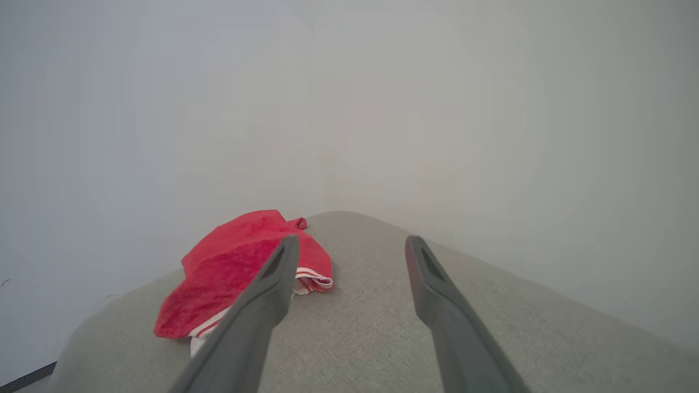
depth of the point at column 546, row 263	17 in
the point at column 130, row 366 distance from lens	11 in
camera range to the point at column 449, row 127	19 in
